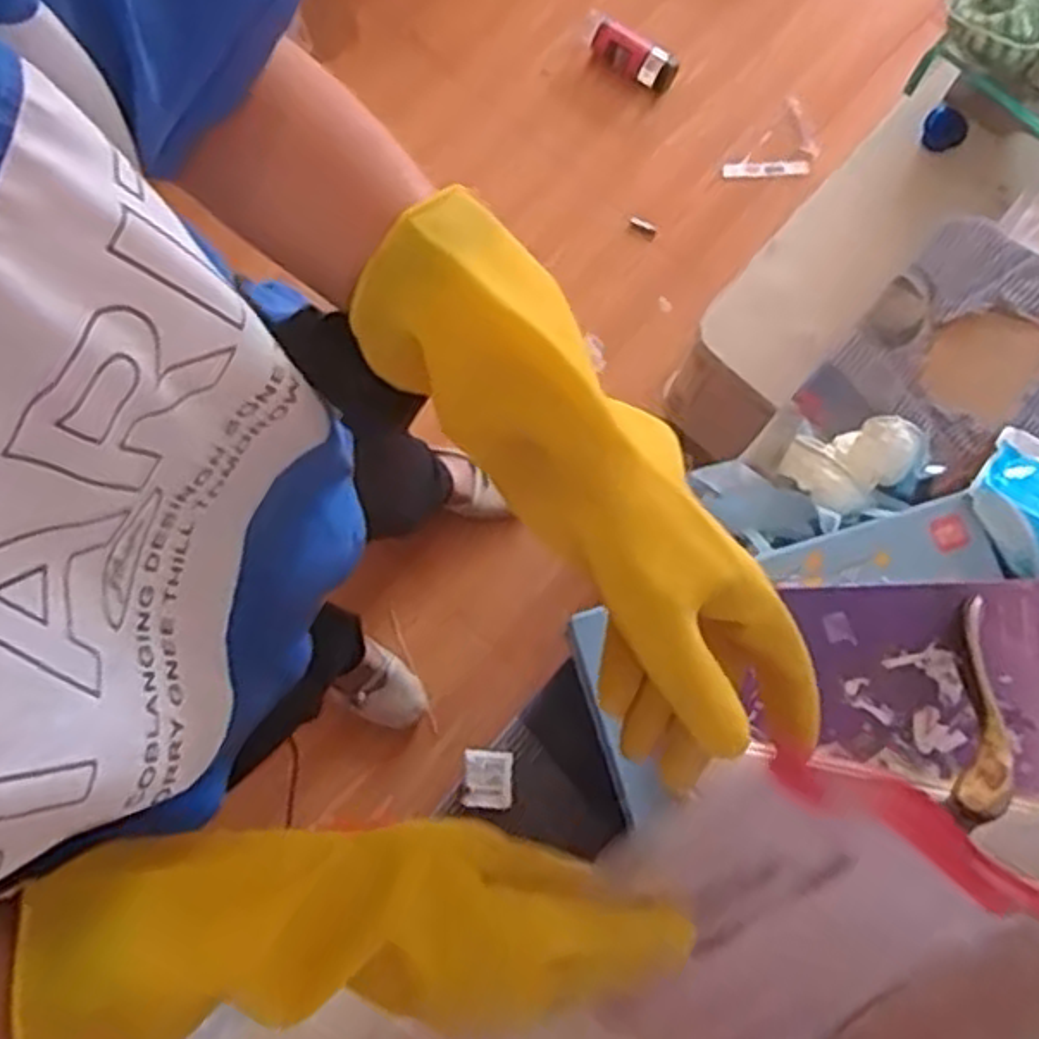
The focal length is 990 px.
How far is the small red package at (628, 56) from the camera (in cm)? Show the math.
Endpoints: (591, 34), (673, 80)
Actual span ≈ 14.3 cm
Span in the image = sqrt((673 - 591)^2 + (80 - 34)^2) = 94 px
Distance = focal length * actual span / span in the image = 990 * 14.3 / 94 = 150.6 cm
